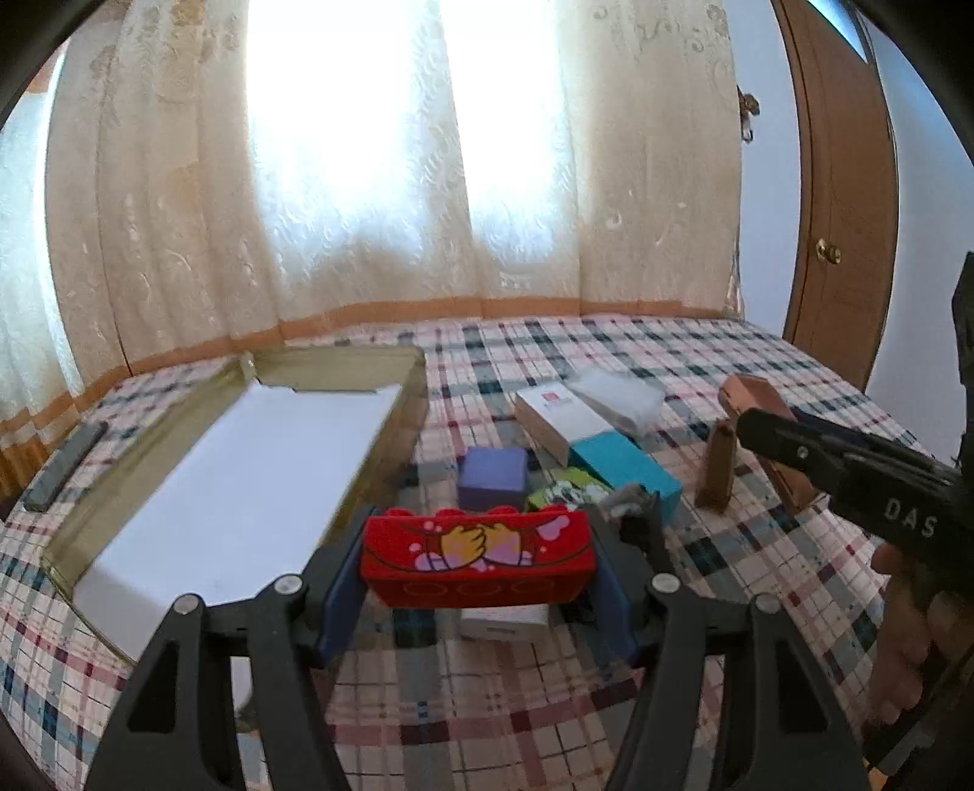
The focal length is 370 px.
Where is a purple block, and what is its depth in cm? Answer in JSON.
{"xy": [494, 478], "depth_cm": 21.1}
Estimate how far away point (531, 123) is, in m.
0.35
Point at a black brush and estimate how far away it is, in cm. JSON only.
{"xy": [640, 527], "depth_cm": 12.4}
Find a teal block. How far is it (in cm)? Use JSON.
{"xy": [627, 469], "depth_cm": 19.6}
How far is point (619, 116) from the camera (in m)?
0.36
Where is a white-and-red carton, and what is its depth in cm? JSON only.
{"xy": [557, 420], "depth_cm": 24.9}
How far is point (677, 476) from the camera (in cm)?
23.2
